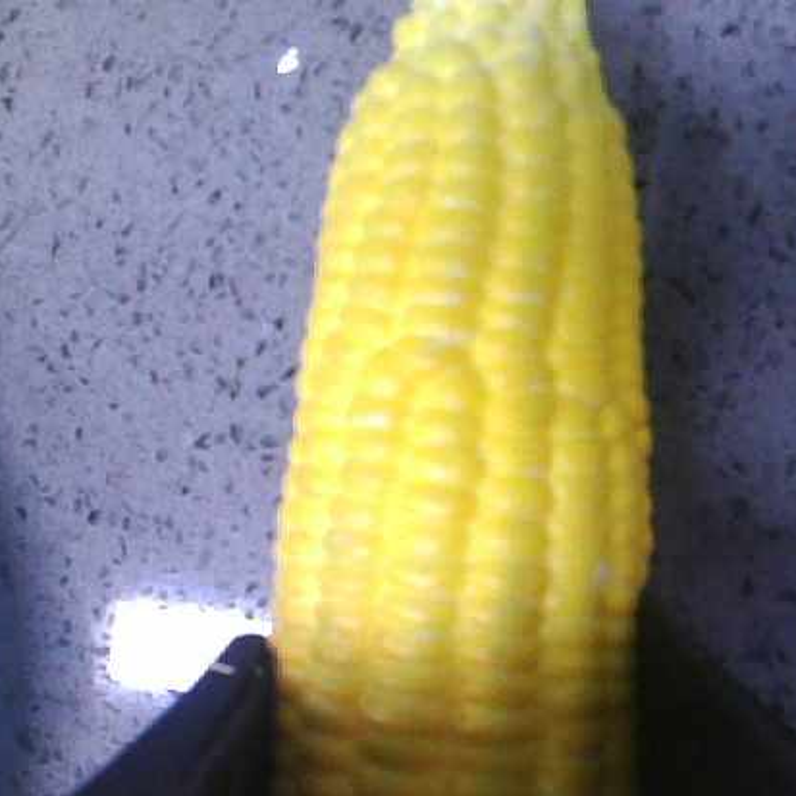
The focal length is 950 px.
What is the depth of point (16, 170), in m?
0.160
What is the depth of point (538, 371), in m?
0.102
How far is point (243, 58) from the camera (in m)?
0.153
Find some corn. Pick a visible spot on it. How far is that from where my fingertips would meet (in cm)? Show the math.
Where the fingertips would meet: pixel (463, 700), depth ≈ 11.7 cm
Corn: pixel (475, 484), depth ≈ 10.0 cm
Ahead = object depth - fingertip depth = 10.0 - 11.7 = -1.7 cm
Right of the fingertips ≈ 0.1 cm
Down from the fingertips ≈ -2.7 cm
Straight-line distance = √(ahead² + right² + down²) = √((-1.7)² + 0.1² + (-2.7)²) = 3.2 cm
